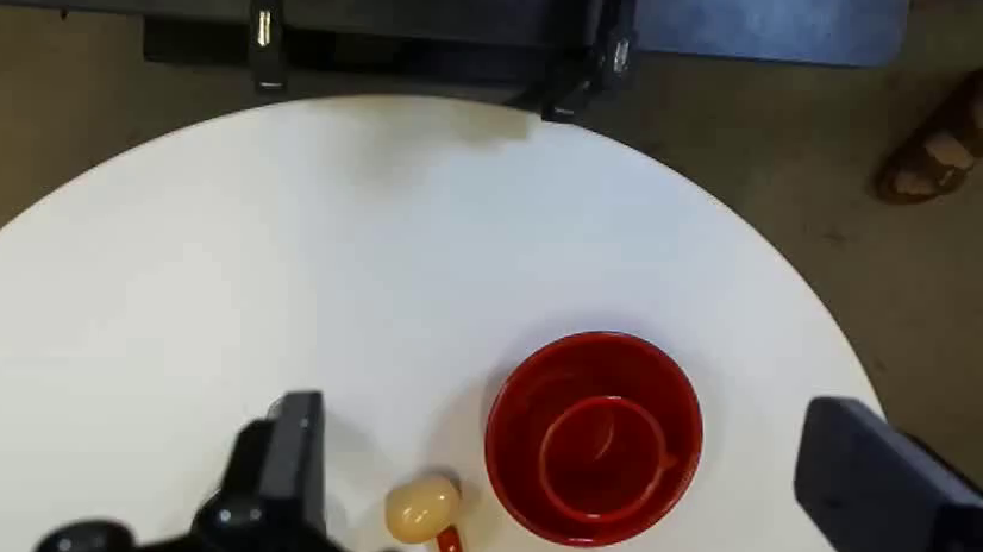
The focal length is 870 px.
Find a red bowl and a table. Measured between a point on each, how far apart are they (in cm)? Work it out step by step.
Red bowl: pixel (594, 364), depth: about 63.8 cm
Table: pixel (48, 352), depth: about 64.4 cm
Difference in the image plane: about 40.2 cm
Depth difference = 64.4 - 63.8 = 0.6 cm
Straight-line distance = sqrt(difference in the image plane^2 + depth difference^2) = sqrt(40.2^2 + 0.6^2) = 40.2 cm
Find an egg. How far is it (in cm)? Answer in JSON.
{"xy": [423, 509], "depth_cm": 64.7}
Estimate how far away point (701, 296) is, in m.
0.682
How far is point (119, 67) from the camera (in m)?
1.365
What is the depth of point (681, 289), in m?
0.679
